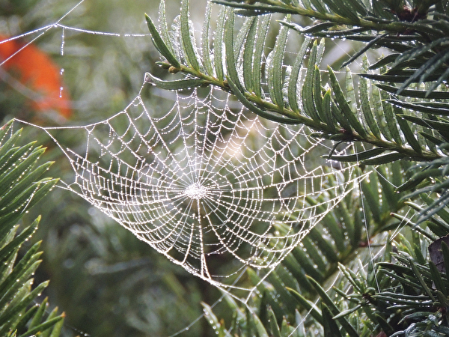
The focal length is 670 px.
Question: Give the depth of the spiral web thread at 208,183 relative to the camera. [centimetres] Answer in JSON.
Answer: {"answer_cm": 27}

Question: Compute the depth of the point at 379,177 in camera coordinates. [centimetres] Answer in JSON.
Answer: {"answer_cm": 18}

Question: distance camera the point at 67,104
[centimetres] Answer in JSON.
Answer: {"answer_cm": 30}

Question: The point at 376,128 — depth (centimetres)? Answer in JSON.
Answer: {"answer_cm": 15}

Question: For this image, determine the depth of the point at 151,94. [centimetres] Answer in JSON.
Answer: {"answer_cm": 29}

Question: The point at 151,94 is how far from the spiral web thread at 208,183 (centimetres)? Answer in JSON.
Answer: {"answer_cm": 5}

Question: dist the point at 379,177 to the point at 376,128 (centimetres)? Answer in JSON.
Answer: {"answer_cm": 4}

